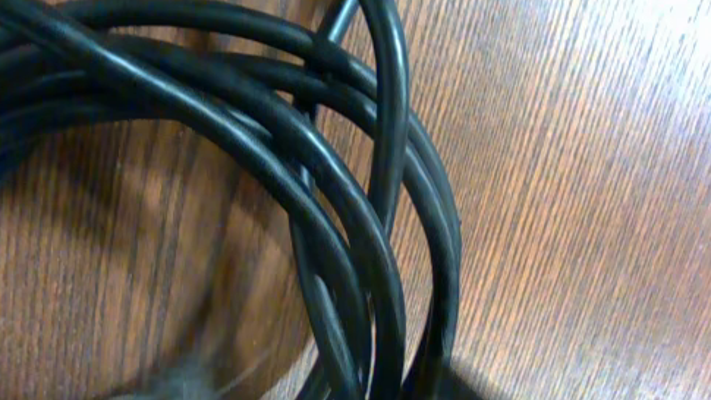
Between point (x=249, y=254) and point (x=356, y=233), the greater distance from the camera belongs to point (x=249, y=254).
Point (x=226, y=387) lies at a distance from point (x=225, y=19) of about 0.09 m.
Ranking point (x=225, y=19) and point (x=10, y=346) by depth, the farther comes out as point (x=10, y=346).
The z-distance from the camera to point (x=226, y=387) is 0.13 m.
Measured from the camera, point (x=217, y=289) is 0.12 m away.
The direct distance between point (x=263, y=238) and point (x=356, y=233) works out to 0.04 m.
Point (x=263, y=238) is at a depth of 0.12 m.
